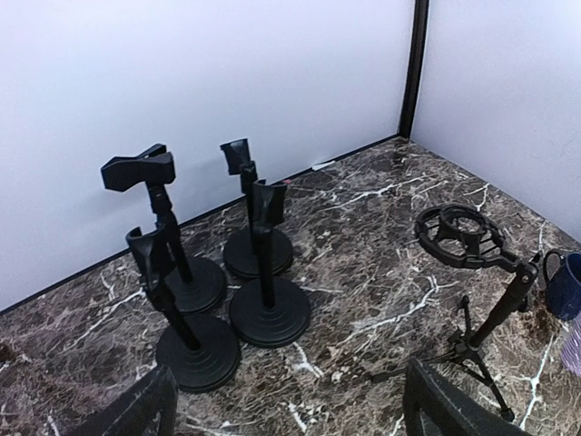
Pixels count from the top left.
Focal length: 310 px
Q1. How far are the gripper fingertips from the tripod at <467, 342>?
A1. 0.305 m.

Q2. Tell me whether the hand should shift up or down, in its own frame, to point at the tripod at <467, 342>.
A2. Down.

